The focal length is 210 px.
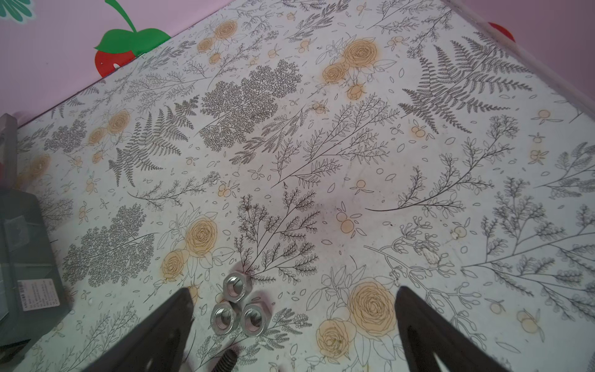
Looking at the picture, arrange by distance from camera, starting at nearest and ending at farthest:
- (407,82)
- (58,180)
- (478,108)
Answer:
(478,108) → (407,82) → (58,180)

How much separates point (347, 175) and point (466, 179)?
0.107 m

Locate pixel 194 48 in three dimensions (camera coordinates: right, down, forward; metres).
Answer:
(-0.163, -0.205, 0.343)

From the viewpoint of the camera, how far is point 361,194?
0.210 metres

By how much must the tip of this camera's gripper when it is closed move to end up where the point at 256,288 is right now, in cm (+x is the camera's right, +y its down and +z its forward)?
(-3.7, 4.5, 10.8)

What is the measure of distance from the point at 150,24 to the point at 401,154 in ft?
1.521

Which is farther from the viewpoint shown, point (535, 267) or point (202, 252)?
point (202, 252)

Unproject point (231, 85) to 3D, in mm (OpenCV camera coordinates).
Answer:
(-89, -129, 297)

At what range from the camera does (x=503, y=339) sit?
0.153 m

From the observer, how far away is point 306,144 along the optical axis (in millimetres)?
241

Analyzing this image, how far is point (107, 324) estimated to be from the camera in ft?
0.737

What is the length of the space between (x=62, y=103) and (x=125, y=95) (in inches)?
7.09

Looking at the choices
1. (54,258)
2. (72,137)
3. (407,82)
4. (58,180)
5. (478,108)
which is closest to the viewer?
(478,108)

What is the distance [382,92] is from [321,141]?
8.9 centimetres

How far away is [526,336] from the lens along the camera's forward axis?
0.496 feet

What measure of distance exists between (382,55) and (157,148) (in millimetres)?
318

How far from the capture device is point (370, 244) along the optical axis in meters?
0.193

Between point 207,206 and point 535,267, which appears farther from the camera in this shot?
point 207,206

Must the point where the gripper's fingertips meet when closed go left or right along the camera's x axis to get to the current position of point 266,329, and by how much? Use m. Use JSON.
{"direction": "left", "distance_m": 0.025}

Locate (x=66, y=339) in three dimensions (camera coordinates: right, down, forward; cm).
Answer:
(-25.1, 16.2, 23.0)

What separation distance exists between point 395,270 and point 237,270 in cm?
15.0

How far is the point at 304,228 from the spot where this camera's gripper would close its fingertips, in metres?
0.117

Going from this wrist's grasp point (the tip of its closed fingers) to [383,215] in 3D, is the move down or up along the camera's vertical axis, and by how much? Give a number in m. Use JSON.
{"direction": "up", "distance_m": 0.021}

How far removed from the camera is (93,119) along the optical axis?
342mm

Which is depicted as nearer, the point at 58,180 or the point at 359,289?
the point at 359,289

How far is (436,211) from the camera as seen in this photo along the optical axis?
19.0 cm

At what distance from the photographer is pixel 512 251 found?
0.168 m
